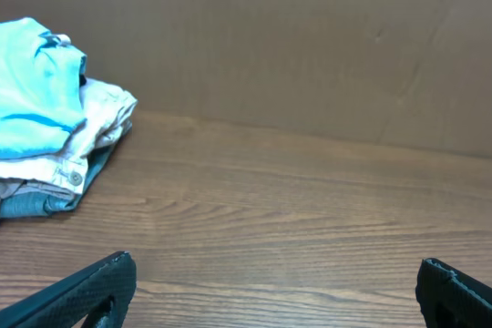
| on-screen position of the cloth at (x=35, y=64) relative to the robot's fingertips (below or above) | above |
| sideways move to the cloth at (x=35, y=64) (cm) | 27 to the left |
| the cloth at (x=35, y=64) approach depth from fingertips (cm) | 27 |
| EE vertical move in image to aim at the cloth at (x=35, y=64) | up |
